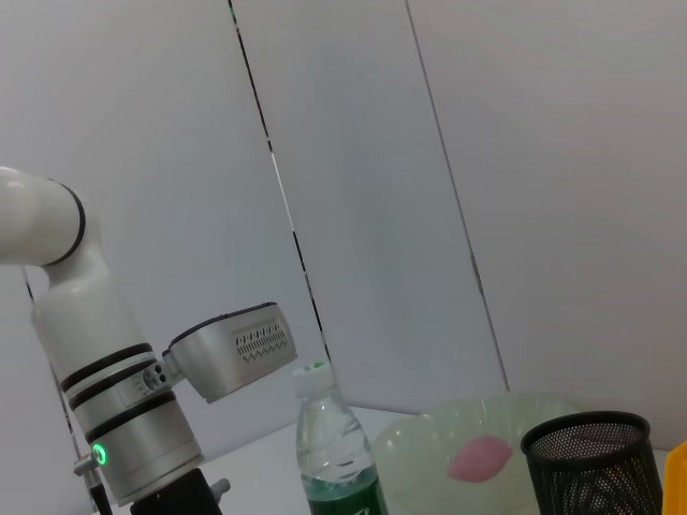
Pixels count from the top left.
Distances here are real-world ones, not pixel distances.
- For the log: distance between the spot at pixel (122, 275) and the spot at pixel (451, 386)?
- 0.492 metres
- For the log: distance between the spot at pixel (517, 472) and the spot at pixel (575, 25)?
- 0.387 metres
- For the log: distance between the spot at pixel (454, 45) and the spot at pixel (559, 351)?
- 0.340 metres
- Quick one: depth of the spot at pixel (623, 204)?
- 0.578 metres
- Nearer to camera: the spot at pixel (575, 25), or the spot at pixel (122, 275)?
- The spot at pixel (575, 25)
